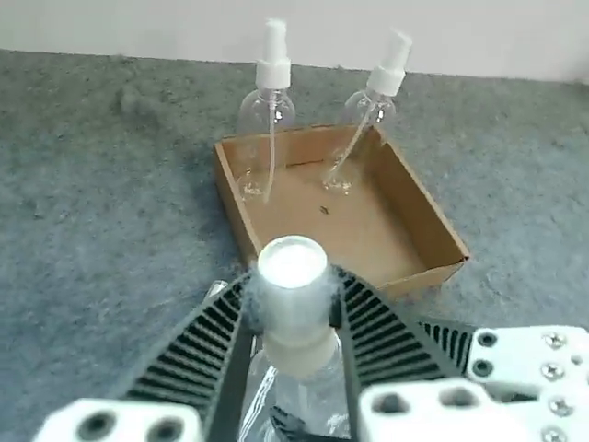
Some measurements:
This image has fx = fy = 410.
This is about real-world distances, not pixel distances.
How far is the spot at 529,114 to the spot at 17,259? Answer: 48.1 cm
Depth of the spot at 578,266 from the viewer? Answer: 33.9 cm
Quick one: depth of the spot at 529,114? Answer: 44.1 cm
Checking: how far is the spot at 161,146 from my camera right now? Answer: 34.2 cm
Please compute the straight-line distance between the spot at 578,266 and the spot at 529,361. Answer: 28.0 cm
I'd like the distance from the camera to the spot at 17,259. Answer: 27.4 cm
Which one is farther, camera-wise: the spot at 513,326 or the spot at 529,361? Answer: The spot at 513,326
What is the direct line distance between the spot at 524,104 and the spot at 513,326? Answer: 26.5 cm
